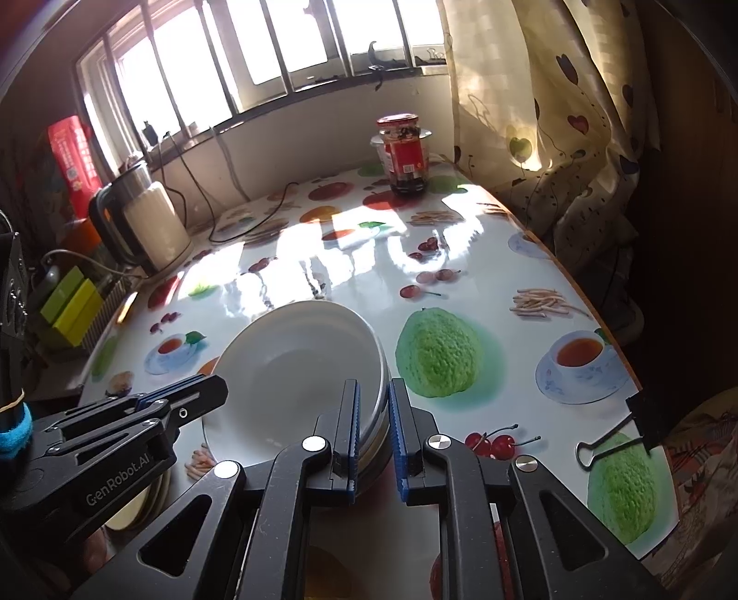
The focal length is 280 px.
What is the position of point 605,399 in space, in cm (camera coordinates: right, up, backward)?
(18.8, -6.8, -15.9)

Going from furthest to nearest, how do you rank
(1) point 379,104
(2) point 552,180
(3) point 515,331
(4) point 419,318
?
(1) point 379,104, (2) point 552,180, (4) point 419,318, (3) point 515,331

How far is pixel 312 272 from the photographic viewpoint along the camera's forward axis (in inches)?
13.72

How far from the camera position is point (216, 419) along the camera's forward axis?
14.1 centimetres

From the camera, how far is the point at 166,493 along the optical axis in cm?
17.5

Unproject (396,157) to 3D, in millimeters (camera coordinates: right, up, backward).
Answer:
(44, 244, -396)

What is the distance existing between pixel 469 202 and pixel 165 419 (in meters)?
0.438

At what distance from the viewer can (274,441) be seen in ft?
0.481

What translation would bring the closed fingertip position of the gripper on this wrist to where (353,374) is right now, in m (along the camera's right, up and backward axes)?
(-0.009, 0.006, -0.013)

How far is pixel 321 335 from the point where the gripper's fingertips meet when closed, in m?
0.046

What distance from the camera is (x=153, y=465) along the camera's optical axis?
0.221 feet

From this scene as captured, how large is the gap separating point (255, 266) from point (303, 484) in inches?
15.09

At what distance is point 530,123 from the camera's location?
1.176ft

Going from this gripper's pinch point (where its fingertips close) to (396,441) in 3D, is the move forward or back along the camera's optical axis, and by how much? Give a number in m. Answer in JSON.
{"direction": "back", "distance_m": 0.046}

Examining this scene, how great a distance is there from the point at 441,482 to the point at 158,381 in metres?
0.356

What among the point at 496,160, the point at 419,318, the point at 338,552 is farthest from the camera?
the point at 496,160

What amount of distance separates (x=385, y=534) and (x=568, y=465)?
0.132 m

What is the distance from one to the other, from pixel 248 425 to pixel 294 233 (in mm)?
352

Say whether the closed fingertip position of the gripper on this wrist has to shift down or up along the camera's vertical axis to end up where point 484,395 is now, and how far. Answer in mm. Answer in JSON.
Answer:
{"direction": "down", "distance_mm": 25}

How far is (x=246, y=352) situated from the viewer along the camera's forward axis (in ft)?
0.536

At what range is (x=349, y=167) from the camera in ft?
2.031

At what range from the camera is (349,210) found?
0.451 meters

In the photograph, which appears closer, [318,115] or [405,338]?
[405,338]

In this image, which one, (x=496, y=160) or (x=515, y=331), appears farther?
(x=496, y=160)

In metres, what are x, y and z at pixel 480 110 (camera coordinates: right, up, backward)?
(0.221, 0.402, -0.422)

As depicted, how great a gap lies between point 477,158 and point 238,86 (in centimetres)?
60.8

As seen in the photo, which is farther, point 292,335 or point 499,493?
point 292,335
